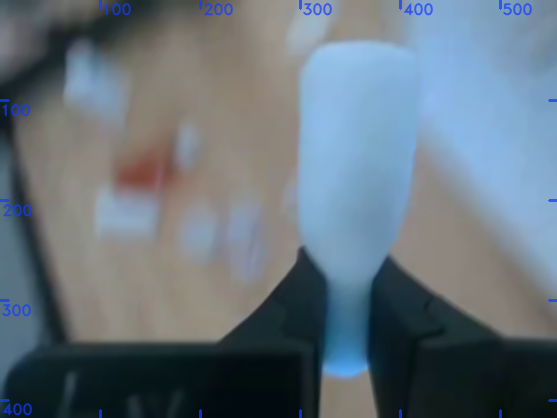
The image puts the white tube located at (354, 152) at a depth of 9 cm.
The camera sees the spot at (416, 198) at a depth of 37 cm.
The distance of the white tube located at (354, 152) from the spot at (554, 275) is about 32 cm.
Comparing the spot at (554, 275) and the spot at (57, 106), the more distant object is the spot at (57, 106).
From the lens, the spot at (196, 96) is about 48 cm away.
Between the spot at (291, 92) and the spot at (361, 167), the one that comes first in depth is the spot at (361, 167).
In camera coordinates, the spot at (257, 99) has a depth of 45 cm.
